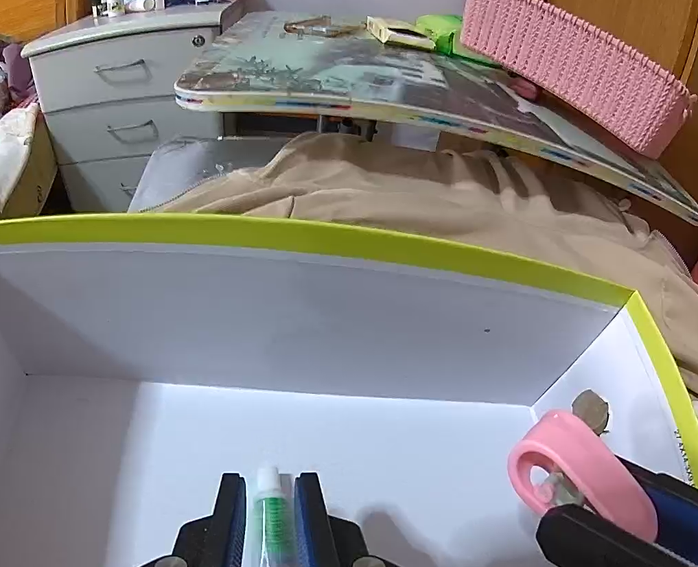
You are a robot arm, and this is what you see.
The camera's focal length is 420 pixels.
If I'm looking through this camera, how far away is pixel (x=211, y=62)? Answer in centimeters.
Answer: The depth at pixel (x=211, y=62) is 36.5 cm.
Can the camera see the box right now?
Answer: Yes.
